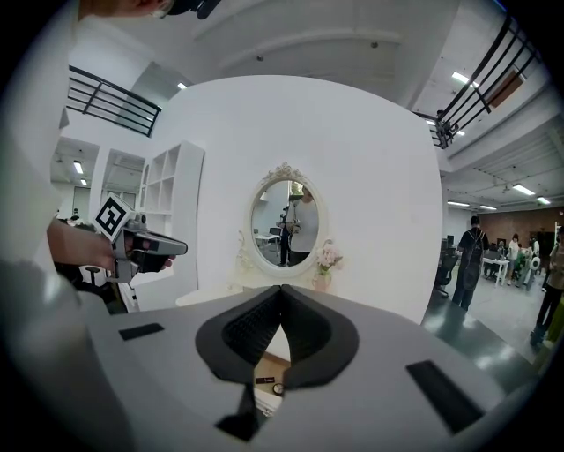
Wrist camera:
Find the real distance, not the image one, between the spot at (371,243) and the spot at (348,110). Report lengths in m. 0.850m
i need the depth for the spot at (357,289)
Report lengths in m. 0.661m
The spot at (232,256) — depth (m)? 0.952m
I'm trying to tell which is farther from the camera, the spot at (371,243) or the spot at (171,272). the spot at (171,272)
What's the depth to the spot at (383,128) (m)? 0.607m
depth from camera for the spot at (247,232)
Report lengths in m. 0.891m
